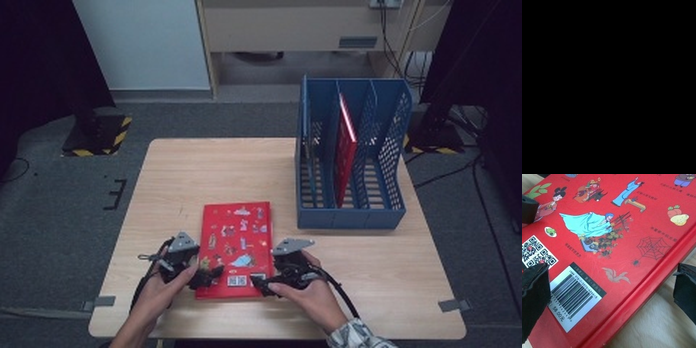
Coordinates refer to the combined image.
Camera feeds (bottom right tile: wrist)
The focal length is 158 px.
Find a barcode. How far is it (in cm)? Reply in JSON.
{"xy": [573, 294], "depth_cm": 9.2}
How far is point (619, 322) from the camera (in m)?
0.080
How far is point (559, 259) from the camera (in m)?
0.110
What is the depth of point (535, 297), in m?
0.074
